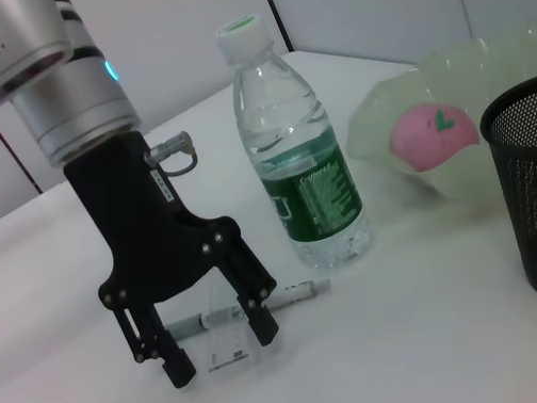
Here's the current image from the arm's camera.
If the bottle near x=299, y=179 tows the peach behind it, which way is the pair heading in the image, left or right?
A: right
B: left
Answer: B
Swiping on a touchscreen showing this image from the bottle near x=299, y=179 straight over to the peach, would the swipe go left or right?
A: left
B: right
Answer: B
